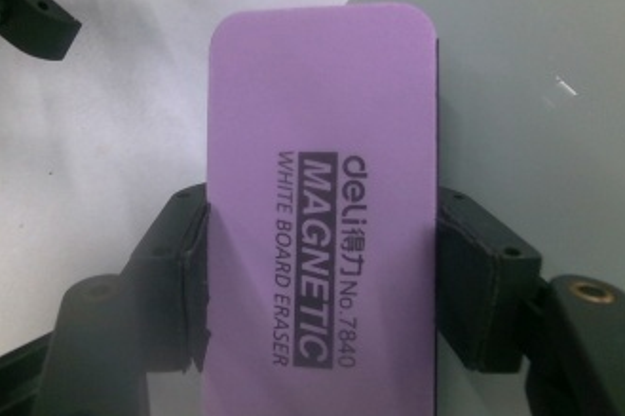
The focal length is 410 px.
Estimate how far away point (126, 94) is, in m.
0.20
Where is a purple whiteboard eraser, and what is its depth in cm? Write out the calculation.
Pixel: (321, 171)
Edge pixels: (211, 209), (433, 212)
Span in pixels = √((433 - 211)² + (212 - 209)²) = 222 px
Real span ≈ 4.5 cm
Distance = focal length · real span / span in pixels = 410 · 4.5 / 222 = 8.3 cm
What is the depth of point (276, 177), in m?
0.08
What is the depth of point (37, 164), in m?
0.17
